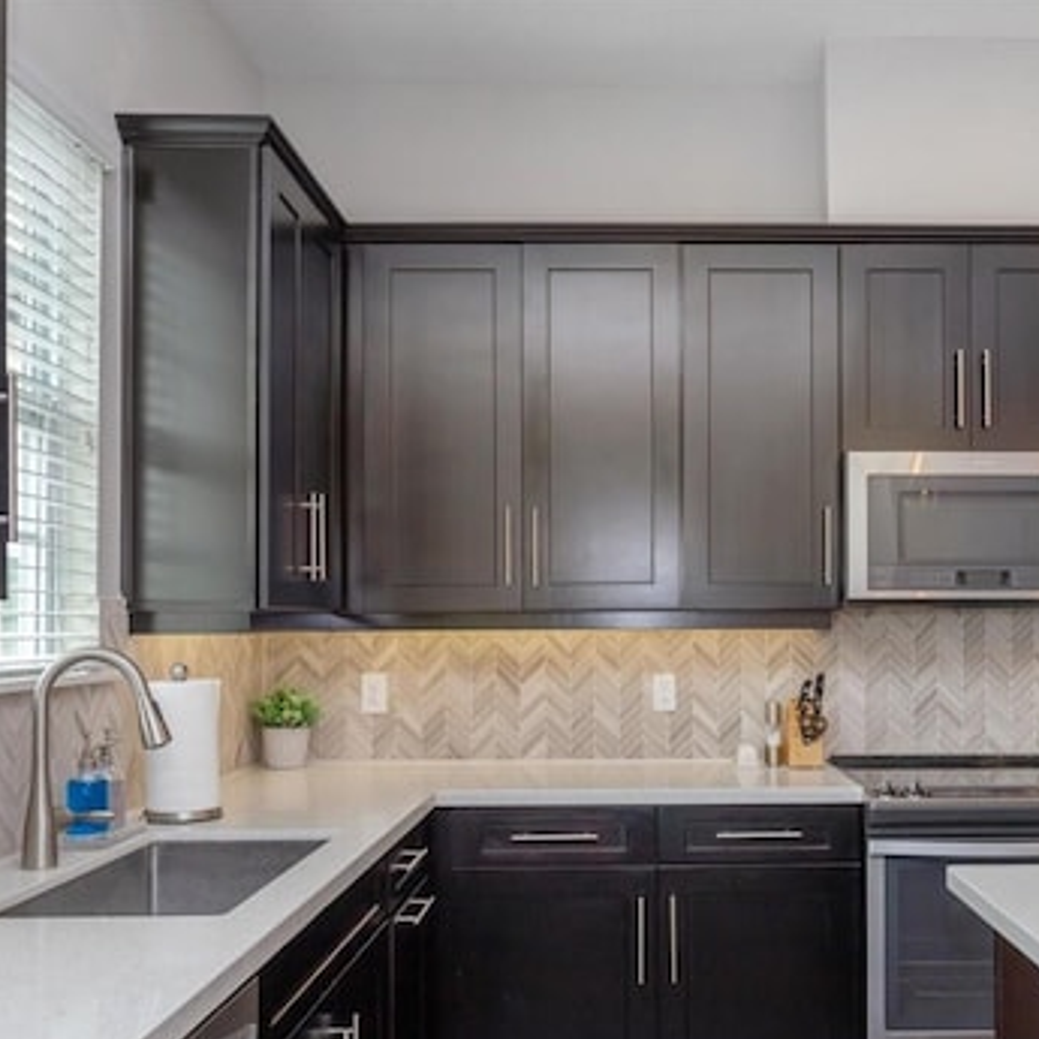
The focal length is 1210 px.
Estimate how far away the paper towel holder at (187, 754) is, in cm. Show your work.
Edge pixels: (181, 664), (180, 824)
True span ≈ 34.1 cm
Apparent span = √((181 − 180)² + (824 − 664)²) = 160 px
Distance from the camera = focal length × true span / apparent span = 1210 × 34.1 / 160 = 257.9 cm
